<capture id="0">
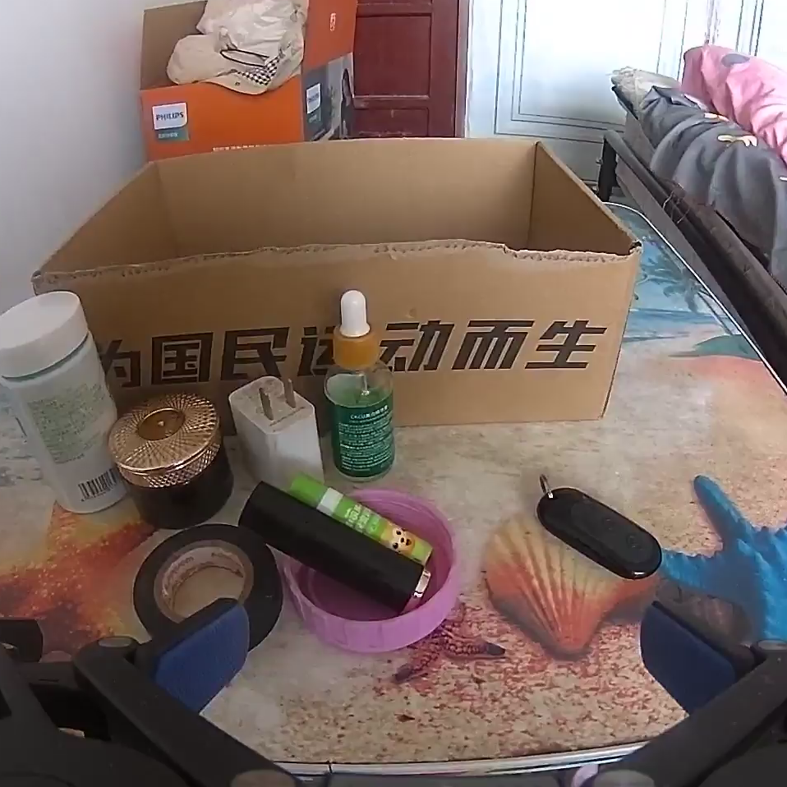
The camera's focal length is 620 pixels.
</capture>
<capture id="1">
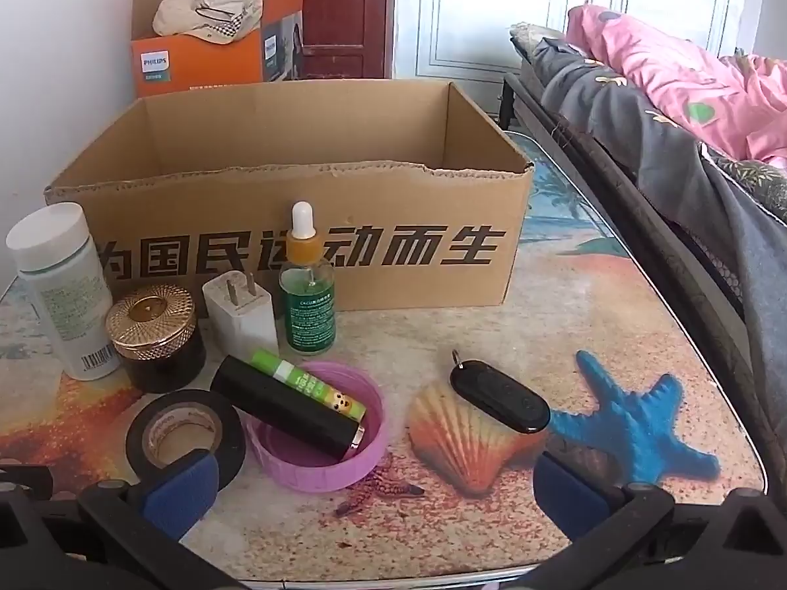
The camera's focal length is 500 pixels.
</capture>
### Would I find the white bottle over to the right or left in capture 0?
left

